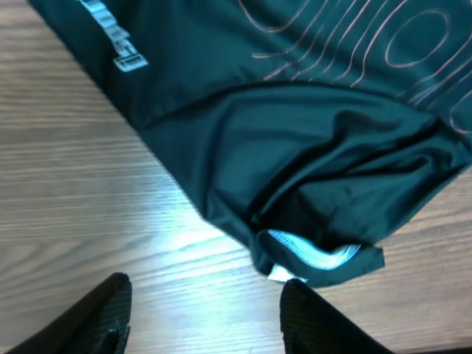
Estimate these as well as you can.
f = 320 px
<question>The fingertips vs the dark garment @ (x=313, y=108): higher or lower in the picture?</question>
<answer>lower</answer>
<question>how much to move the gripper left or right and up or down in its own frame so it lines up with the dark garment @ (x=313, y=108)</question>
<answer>2.6 inches right / 0.9 inches up</answer>
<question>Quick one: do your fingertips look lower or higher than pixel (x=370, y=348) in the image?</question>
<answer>higher</answer>
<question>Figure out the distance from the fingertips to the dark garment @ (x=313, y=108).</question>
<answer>5.8 inches</answer>
